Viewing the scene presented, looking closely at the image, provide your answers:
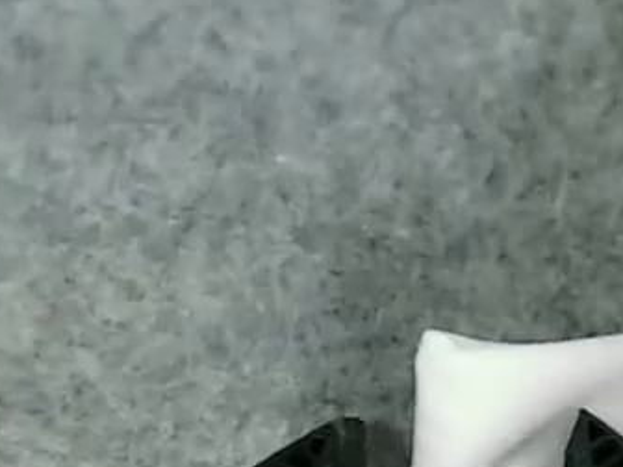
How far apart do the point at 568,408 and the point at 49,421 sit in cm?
7.4

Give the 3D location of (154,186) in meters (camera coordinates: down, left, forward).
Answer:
(-0.006, 0.021, 0.118)

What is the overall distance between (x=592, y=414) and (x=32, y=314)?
80 mm

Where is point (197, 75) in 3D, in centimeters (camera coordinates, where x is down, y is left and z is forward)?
(-2.1, 1.5, 11.6)

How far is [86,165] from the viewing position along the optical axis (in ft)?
0.388

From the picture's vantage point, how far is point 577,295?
118 millimetres

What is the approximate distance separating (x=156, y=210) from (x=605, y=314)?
65mm

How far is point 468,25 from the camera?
114mm

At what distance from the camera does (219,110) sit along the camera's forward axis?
117 millimetres

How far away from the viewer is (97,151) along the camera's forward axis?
11.8cm

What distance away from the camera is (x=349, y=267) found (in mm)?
119

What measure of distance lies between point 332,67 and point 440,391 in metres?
0.047

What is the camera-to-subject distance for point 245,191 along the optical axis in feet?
0.387

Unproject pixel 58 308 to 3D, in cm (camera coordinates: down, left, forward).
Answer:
(1.1, 3.5, 12.1)

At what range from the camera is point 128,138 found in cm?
11.8

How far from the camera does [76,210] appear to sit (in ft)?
0.390

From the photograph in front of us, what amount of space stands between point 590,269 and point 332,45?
4.8cm

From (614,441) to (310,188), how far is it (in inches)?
2.16
